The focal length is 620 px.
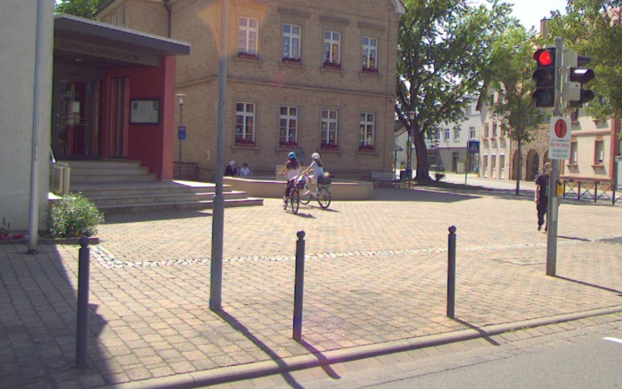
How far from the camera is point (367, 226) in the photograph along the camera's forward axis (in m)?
13.1

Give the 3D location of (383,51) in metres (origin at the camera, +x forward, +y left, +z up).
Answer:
(34.82, -4.11, 7.81)

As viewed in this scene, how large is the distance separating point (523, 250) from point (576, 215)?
912 cm

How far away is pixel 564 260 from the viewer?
986 centimetres

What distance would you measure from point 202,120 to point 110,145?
1169cm

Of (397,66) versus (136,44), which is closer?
(136,44)

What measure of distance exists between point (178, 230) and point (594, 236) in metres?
8.79

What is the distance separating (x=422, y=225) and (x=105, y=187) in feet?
23.5

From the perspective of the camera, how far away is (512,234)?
13.2 meters

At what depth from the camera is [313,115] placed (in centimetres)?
3270

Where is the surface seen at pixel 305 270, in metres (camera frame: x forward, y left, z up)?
(8.18, 0.09, -0.95)

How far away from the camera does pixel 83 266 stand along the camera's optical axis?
24.8 feet

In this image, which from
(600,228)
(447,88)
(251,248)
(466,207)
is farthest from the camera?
(447,88)

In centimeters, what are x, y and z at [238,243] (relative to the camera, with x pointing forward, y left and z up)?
(998, 118, -75)

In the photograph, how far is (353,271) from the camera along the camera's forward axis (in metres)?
8.18

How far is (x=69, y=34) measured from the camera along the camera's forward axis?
49.8 feet

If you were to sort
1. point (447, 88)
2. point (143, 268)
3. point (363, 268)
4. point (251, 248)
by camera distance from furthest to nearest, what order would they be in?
point (447, 88) → point (251, 248) → point (363, 268) → point (143, 268)

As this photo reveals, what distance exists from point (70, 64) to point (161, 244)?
34.9 feet

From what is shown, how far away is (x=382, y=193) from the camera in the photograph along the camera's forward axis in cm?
2461

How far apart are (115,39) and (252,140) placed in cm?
1490

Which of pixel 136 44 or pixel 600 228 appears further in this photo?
pixel 136 44

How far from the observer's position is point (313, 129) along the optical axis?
3265 cm

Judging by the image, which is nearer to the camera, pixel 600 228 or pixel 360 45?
pixel 600 228
